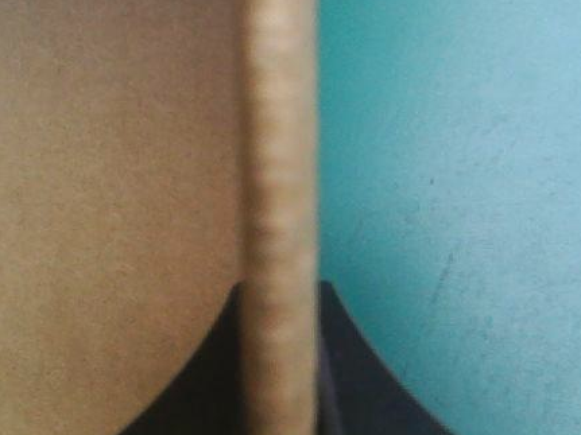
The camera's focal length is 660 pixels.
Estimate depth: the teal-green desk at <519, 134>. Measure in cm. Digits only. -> 32.9
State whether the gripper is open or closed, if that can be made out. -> Can't tell for sure
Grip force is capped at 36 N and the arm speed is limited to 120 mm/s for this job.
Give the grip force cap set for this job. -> The grip force is capped at 36 N.
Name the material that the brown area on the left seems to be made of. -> Cardboard or fiberboard
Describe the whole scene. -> A blurry, light brown vertical strip runs down the middle of a close-up view. To its left is a flat brown surface, and to its right is a scuffed teal-blue surface. Dark shapes that may be parts of the gripper show at the bottom edge.
